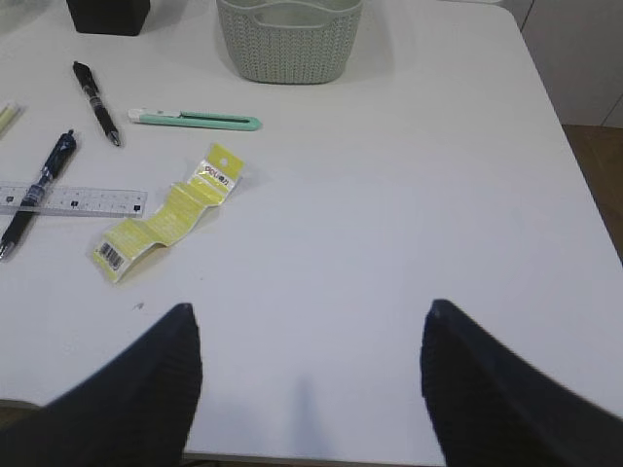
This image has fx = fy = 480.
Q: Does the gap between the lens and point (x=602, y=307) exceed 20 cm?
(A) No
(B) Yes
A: B
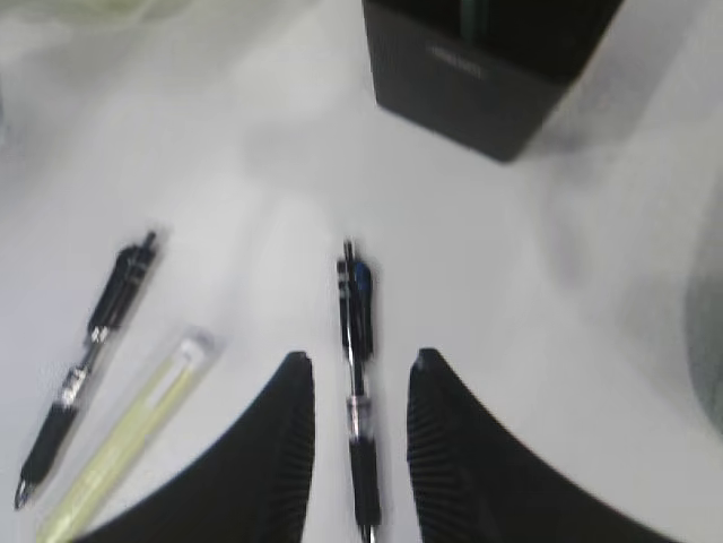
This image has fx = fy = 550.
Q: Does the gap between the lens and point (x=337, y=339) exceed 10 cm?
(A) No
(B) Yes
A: B
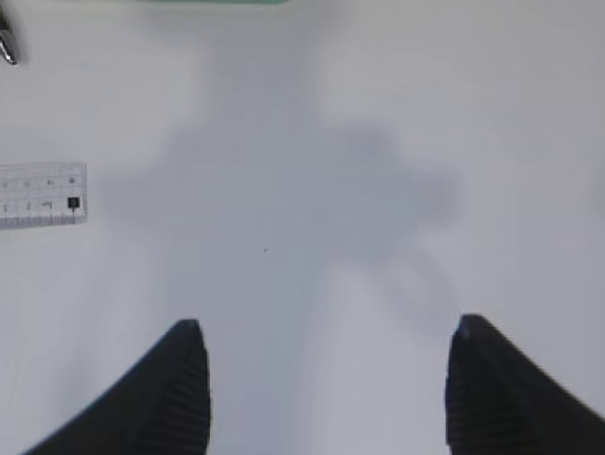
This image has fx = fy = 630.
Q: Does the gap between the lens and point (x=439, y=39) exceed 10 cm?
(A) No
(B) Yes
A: B
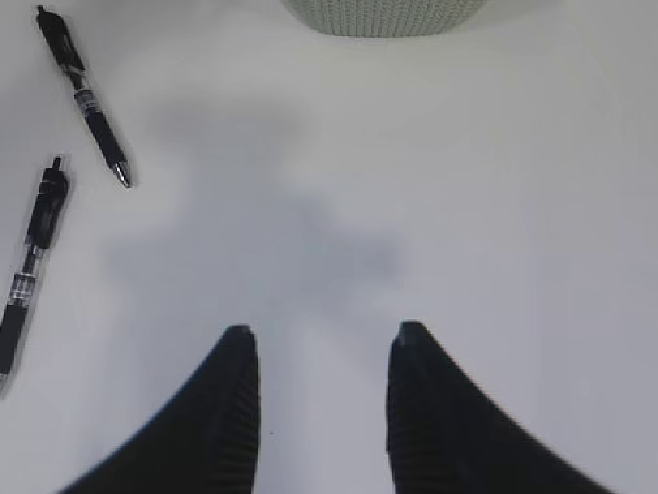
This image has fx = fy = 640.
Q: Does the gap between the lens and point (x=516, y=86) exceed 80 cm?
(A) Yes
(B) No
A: B
